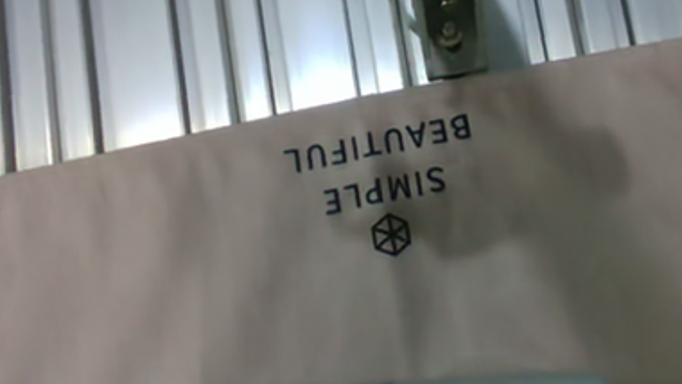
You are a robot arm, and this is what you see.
[request] what's the real distance the spot at [359, 174] to the spot at [29, 221]
A rough figure will do. Tell me briefly.
[reply] Straight line: 0.14 meters.
[request] Roughly how far is the spot at [63, 203] from the spot at [334, 203] in the actual scene? A rough figure will do. Answer in a sentence.
[reply] They're about 0.12 meters apart.
[request] Work out how far the spot at [327, 17] is from the spot at [379, 101]. A rough figure will do. Tell me briefly.
[reply] About 0.05 meters, straight-line.
[request] Give me the depth of the spot at [503, 167]. A rough figure will do. Tell me briefly.
[reply] Somewhere near 0.35 meters.
[request] In this picture, how far from the camera is the spot at [334, 203]? A rough figure will do. Tell me briefly.
[reply] Depth: 0.36 meters.
[request] Is the spot at [327, 17] in excess of 0.5 meters from the lens?
[reply] No.
